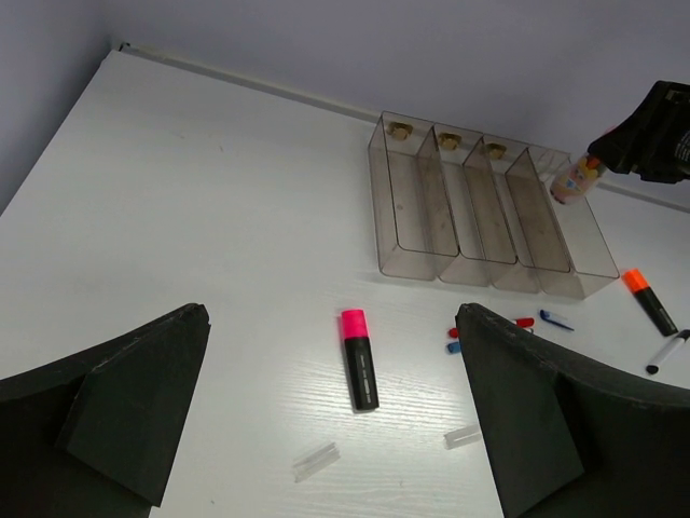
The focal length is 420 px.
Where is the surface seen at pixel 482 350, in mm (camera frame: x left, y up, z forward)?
(-40, -25, 125)

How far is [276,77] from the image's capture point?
2.135ft

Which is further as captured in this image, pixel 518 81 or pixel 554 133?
pixel 554 133

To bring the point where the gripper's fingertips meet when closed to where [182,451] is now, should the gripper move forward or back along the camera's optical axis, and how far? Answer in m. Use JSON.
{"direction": "forward", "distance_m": 0.205}

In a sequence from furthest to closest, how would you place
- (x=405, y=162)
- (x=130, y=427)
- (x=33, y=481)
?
(x=405, y=162) → (x=130, y=427) → (x=33, y=481)

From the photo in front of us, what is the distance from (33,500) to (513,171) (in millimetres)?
709

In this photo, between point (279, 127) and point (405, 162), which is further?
point (405, 162)

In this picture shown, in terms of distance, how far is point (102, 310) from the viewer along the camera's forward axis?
0.396 meters

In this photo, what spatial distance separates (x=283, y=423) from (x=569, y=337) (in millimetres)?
385

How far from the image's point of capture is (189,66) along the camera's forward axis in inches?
24.56

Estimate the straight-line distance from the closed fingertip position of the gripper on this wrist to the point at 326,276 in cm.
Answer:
33.7

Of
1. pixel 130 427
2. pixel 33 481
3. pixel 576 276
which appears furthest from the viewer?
pixel 576 276

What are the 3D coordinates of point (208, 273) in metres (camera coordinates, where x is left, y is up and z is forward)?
(0.148, -0.009, 0.446)

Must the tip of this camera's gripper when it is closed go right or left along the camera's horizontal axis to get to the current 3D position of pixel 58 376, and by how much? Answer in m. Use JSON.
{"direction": "left", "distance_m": 0.052}

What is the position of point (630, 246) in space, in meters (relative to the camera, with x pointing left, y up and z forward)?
(-0.460, 0.030, 0.682)

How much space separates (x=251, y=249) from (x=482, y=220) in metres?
0.334

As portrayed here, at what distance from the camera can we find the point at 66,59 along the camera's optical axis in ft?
1.685

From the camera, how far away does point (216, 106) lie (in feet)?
1.902

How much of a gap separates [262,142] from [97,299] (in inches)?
11.32

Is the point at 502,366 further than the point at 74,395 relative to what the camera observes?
Yes

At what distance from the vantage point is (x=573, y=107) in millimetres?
664

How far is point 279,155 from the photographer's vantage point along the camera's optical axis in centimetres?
56.4

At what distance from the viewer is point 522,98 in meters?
0.656

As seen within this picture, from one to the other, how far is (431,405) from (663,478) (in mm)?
403

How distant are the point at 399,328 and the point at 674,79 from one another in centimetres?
56.3

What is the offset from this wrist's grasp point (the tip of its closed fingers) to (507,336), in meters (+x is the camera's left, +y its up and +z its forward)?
(-0.047, -0.002, -0.041)

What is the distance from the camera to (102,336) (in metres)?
0.384
